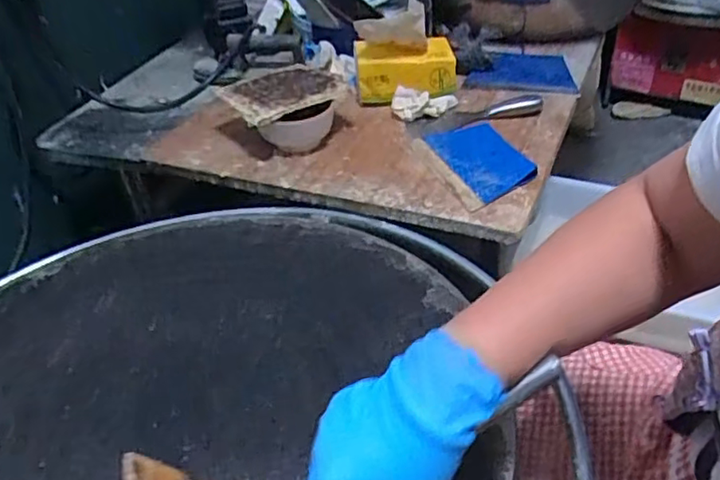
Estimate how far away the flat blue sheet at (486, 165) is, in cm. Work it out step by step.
Edge pixels: (443, 131), (491, 203)
True size ≈ 12.4 cm
Apparent size = sqrt((491 - 443)^2 + (203 - 131)^2) = 87 px
Focal length ≈ 610 px
Depth = focal length * true size / apparent size = 610 * 12.4 / 87 = 86.9 cm
